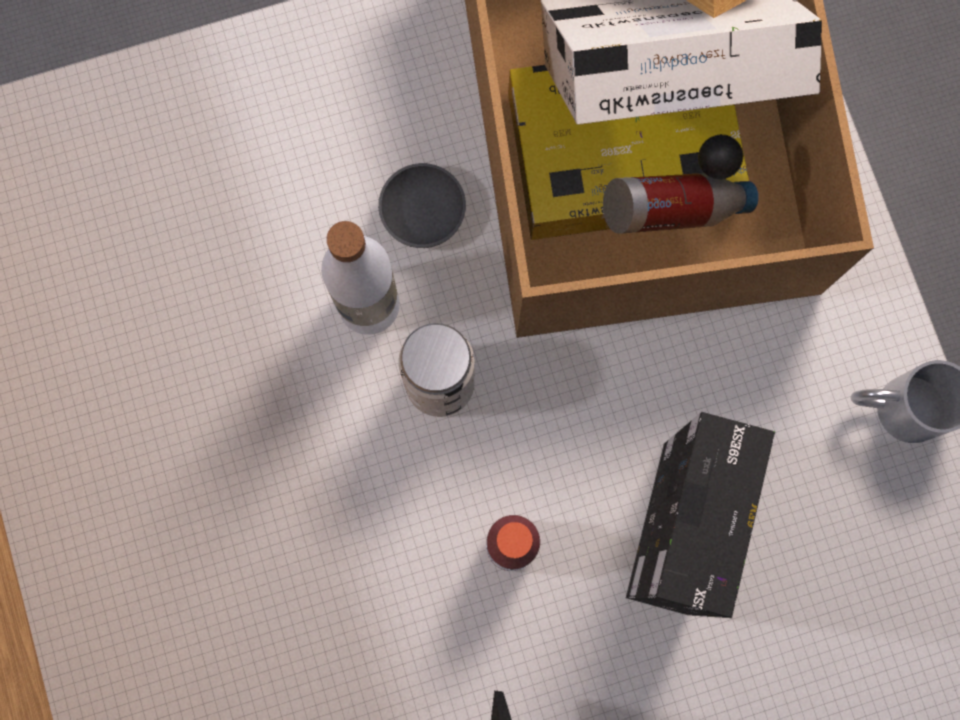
1. Could you estimate how far the bowl @ (422, 205) is from the camera? Round it. Say it as you would aloud.
four feet
2. depth from camera for the box @ (701, 517)
Round it. Say it as you would aloud.
three feet
3. the depth at the spot at pixel (636, 203)? Round it. Say it as you would aloud.
four feet
4. Need depth of the bottle @ (674, 202) from the camera. Round it. Say it as you would aloud.
four feet
5. So how far away from us is the ball @ (720, 156) in this picture? Round it. Say it as you would aloud.
four feet
6. Estimate the camera's range to the spot at pixel (520, 542). Round it. Say it as you would aloud.
four feet
7. how about the spot at pixel (187, 594), is it farther than 2.1 feet from the camera
yes
